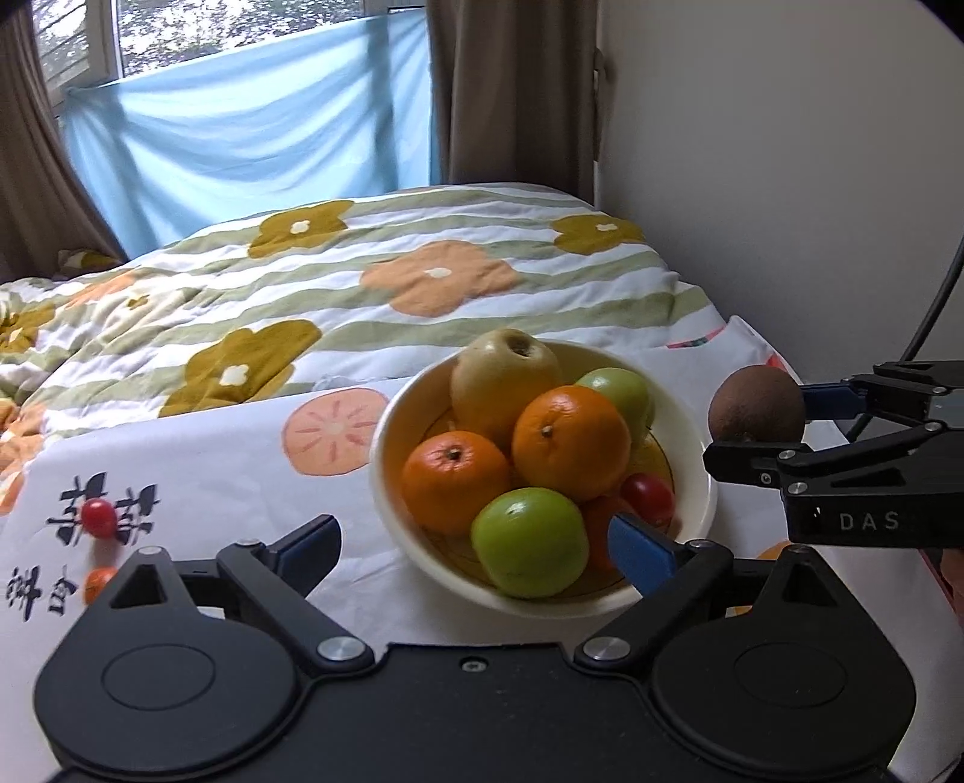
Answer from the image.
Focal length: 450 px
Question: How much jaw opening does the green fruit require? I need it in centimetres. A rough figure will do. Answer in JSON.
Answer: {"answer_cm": 5}

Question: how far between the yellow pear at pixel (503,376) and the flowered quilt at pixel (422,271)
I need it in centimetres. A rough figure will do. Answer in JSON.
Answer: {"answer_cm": 64}

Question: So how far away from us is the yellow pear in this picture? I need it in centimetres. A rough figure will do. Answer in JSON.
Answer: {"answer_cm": 25}

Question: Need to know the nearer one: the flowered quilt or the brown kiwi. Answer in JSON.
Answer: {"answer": "brown kiwi"}

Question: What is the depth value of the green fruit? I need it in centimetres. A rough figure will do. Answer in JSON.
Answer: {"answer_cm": 18}

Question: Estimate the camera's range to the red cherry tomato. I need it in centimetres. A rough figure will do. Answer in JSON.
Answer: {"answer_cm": 22}

